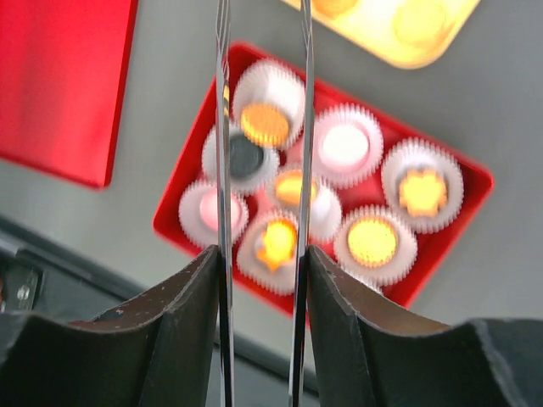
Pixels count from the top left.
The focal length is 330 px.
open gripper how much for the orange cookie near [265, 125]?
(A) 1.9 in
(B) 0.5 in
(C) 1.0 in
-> (A) 1.9 in
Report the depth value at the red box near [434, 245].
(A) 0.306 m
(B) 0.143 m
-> (A) 0.306 m
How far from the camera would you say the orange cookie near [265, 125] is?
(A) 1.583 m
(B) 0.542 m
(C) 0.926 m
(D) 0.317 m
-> (D) 0.317 m
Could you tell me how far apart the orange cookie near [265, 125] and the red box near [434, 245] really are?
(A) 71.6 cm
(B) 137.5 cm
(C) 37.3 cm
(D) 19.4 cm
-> (D) 19.4 cm
